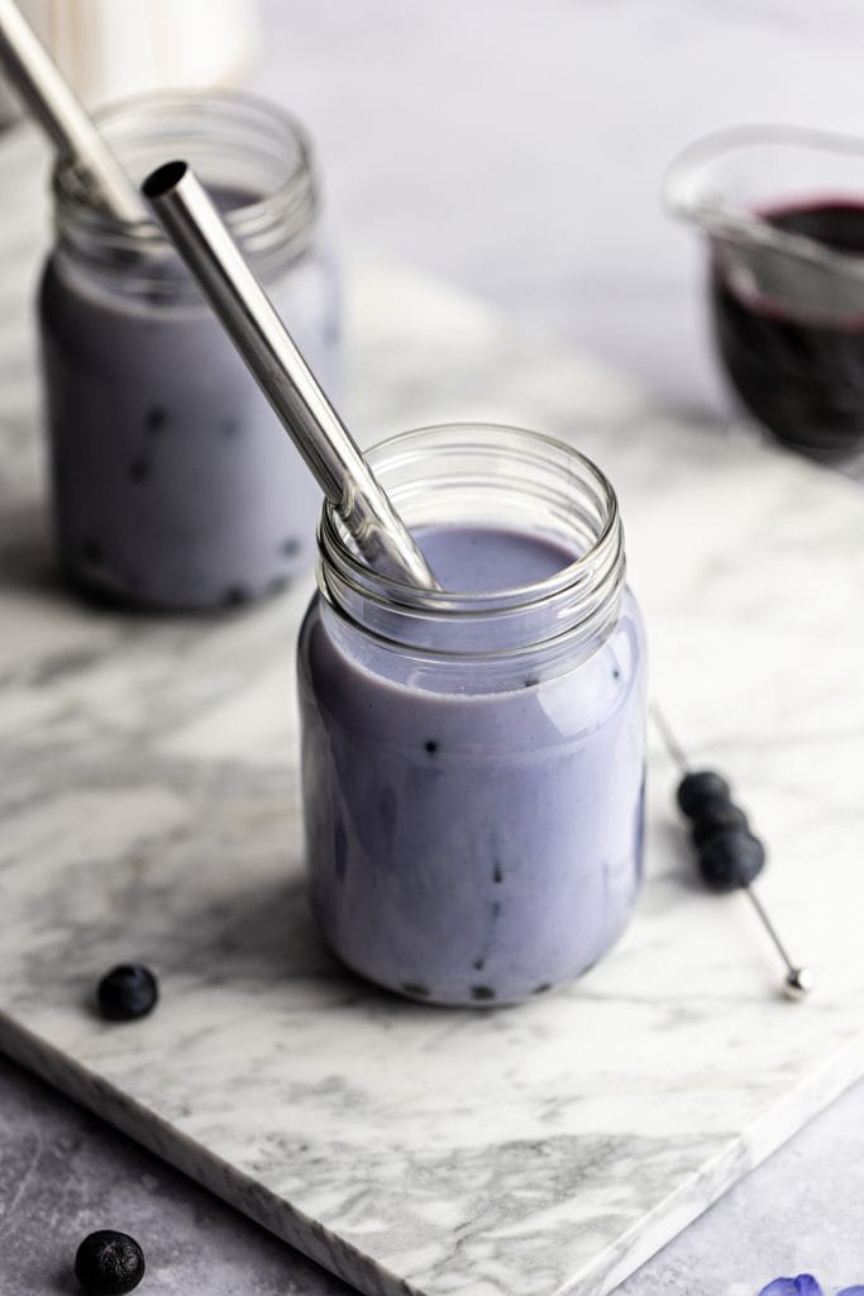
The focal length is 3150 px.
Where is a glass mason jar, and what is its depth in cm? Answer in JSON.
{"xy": [477, 724], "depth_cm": 68.4}
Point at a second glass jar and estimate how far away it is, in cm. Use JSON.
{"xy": [176, 372], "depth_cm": 80.6}
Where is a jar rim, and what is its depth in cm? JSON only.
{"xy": [486, 610], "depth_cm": 67.3}
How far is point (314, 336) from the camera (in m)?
0.82
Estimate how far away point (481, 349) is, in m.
0.95
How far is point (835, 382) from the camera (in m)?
0.92
